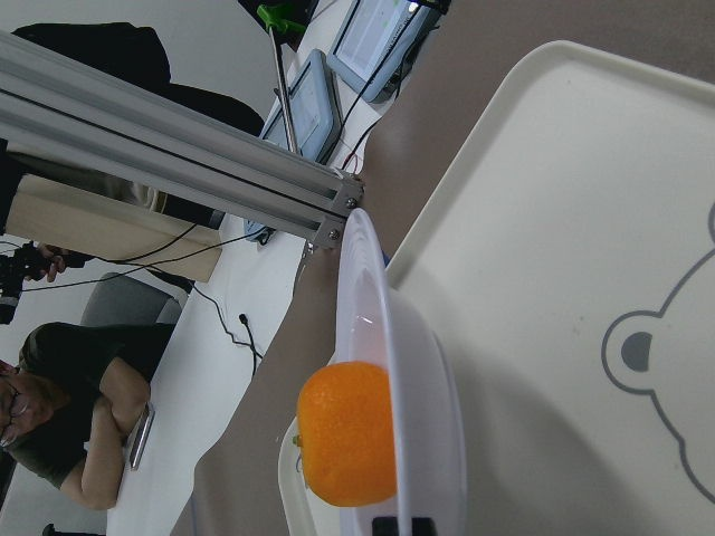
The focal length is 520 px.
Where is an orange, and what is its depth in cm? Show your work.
Pixel: (346, 443)
Edges: (339, 363), (350, 506)
Size in pixels = √((350 - 339)² + (506 - 363)²) = 143 px
True size ≈ 5.5 cm
Depth = focal length × true size / size in pixels = 520 × 5.5 / 143 = 20.0 cm
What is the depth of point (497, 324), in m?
0.289
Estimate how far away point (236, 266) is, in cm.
103.5
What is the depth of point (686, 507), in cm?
19.0
